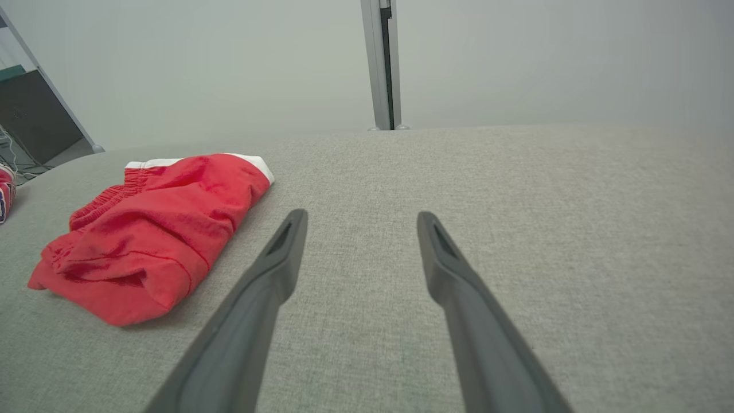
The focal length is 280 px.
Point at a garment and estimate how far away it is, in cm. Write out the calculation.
Location: (155, 229)
Edges: (86, 309), (214, 154)
Size in the image = sqrt((214 - 86)^2 + (309 - 154)^2) = 201 px
True size: about 14.8 cm
Depth = focal length * true size / size in the image = 280 * 14.8 / 201 = 20.6 cm
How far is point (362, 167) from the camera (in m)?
0.301
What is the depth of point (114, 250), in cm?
17.7
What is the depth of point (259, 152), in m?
0.378
